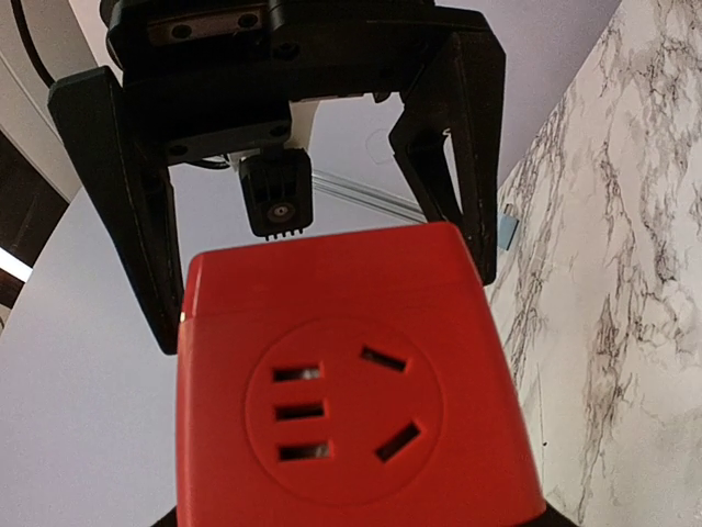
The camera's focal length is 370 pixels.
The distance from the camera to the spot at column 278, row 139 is 139mm.
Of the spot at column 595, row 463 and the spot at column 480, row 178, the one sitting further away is the spot at column 595, row 463.
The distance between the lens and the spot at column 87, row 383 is 610mm.
